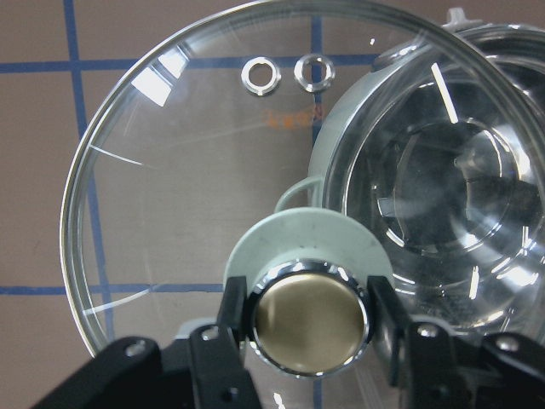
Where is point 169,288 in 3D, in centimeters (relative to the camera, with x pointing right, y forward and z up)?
(-12.1, 44.1, -9.5)

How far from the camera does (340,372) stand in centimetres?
13.9

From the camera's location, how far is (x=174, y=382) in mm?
101

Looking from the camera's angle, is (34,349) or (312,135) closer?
(312,135)

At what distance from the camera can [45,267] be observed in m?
0.44

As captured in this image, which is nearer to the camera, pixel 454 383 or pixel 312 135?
pixel 454 383

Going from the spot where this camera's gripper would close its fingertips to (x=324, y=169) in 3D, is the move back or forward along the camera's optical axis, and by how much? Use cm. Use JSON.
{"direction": "forward", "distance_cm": 10.2}

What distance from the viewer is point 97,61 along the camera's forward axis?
39.3 cm

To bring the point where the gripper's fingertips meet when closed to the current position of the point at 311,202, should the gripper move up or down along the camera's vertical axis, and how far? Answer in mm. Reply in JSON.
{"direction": "up", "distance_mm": 39}

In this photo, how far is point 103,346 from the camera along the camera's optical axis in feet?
0.70

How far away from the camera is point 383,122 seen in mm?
241

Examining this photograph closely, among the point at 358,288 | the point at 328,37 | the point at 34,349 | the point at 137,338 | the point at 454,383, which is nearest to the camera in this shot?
the point at 454,383

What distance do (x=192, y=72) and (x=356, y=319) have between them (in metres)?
0.28

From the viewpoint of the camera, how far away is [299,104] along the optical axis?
1.275ft

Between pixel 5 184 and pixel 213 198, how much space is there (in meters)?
0.22

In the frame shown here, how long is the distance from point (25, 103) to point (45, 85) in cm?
2.9

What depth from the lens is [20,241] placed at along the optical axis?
0.43 metres

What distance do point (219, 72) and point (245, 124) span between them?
5.7cm

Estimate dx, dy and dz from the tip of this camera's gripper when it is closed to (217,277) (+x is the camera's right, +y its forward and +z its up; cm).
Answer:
(-7.9, 27.8, -4.3)

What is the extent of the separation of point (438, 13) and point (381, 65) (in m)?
0.21

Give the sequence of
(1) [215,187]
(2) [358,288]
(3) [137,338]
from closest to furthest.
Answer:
1. (3) [137,338]
2. (2) [358,288]
3. (1) [215,187]

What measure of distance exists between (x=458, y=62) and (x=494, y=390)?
0.15m

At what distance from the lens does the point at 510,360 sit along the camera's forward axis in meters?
0.10

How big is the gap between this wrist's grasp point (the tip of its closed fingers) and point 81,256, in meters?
0.12

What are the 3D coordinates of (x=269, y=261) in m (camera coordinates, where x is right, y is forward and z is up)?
(-0.004, 0.155, -0.023)

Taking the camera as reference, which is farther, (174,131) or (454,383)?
(174,131)

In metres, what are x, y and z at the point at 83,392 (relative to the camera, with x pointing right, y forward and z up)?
(-0.043, 0.088, -0.042)
